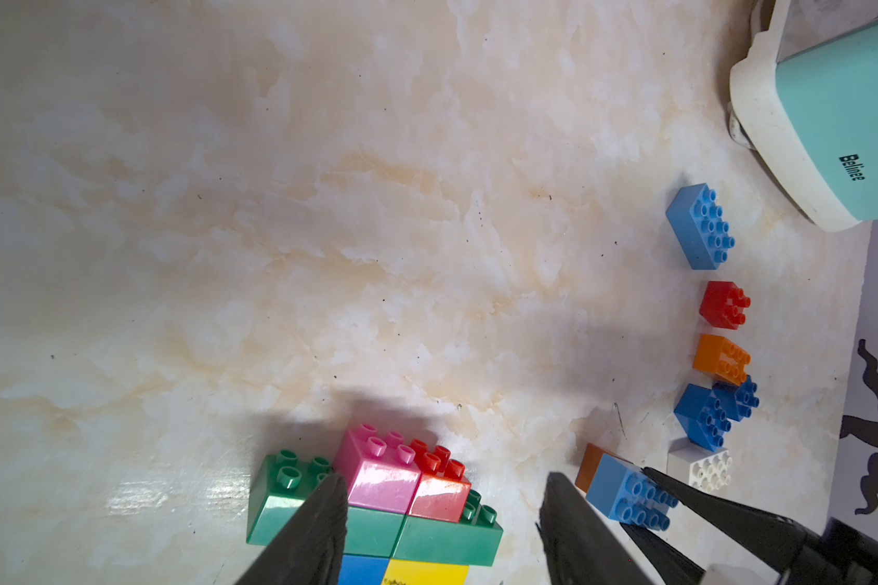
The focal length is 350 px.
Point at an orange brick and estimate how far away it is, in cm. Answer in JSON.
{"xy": [722, 360], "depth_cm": 31.1}
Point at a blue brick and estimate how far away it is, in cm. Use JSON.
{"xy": [694, 215], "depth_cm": 27.7}
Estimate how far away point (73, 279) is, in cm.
12.8
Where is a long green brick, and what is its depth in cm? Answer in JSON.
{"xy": [431, 540], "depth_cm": 16.9}
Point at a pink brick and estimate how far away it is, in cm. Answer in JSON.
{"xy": [376, 464], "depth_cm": 15.3}
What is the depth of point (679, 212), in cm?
28.2
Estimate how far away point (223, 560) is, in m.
0.157
